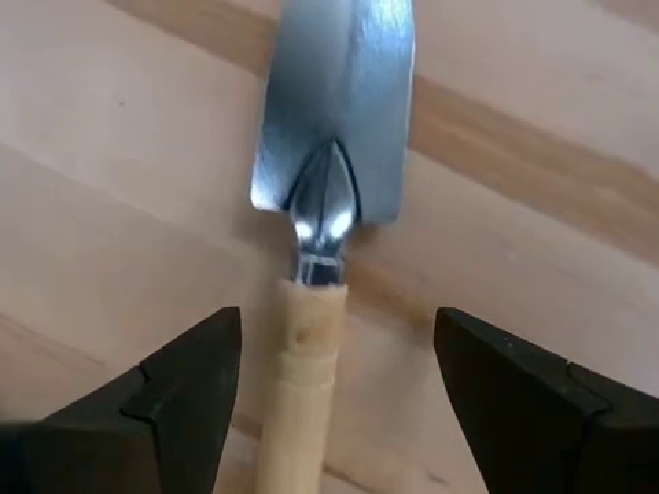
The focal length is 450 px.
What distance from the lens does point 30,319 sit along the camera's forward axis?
0.124 metres

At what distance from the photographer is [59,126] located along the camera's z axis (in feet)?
0.370

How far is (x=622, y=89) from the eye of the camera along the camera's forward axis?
0.104 m

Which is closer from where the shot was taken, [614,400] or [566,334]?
[614,400]

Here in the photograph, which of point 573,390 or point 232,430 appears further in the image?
point 232,430

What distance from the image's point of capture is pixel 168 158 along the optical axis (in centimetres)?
11.3

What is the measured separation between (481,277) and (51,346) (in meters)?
0.122

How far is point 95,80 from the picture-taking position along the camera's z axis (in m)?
0.110

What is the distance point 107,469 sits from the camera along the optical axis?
0.148 feet

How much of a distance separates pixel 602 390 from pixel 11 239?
0.142 meters

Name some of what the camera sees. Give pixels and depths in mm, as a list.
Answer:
- handle (308, 349): 106 mm
- wood-handled trowel (330, 165): 102 mm

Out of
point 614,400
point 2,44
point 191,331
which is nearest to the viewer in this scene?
point 614,400

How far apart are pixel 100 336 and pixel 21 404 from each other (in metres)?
0.037

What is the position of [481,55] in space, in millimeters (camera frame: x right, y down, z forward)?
(35, -44, 105)

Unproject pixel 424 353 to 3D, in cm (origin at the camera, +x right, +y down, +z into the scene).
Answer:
(2.5, 2.8, 11.9)

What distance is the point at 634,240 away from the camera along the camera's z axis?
11.1cm

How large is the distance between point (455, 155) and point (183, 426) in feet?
0.275

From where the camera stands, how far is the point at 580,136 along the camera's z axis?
0.351 feet
